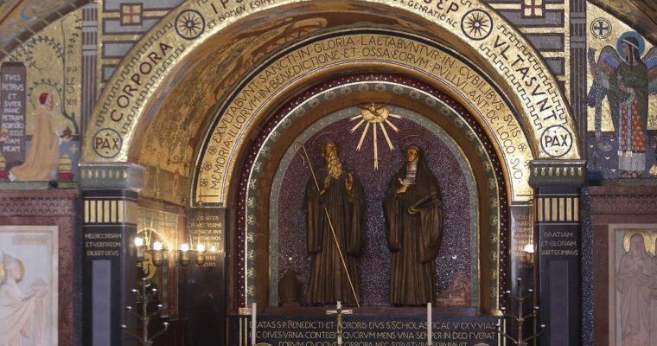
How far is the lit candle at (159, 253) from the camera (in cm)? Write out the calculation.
Endpoints: (158, 240), (158, 266)
Real span ~ 34.8 cm
Apparent span = 266 - 240 = 26 px
Focal length ~ 1280 px
Depth = focal length * real span / apparent span = 1280 * 34.8 / 26 = 1713.2 cm
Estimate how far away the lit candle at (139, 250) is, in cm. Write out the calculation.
Endpoints: (138, 236), (139, 262)
Real span ~ 35.0 cm
Apparent span = sqrt((139 - 138)**2 + (262 - 236)**2) = 26 px
Depth = focal length * real span / apparent span = 1280 * 35.0 / 26 = 1723.1 cm
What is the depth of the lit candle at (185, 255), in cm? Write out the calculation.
Endpoints: (184, 242), (184, 265)
Real span ~ 32.5 cm
Apparent span = 265 - 242 = 23 px
Depth = focal length * real span / apparent span = 1280 * 32.5 / 23 = 1808.7 cm
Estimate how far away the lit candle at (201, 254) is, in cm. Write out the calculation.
Endpoints: (201, 244), (200, 265)
Real span ~ 31.6 cm
Apparent span = sqrt((201 - 200)**2 + (265 - 244)**2) = 21 px
Depth = focal length * real span / apparent span = 1280 * 31.6 / 21 = 1926.1 cm
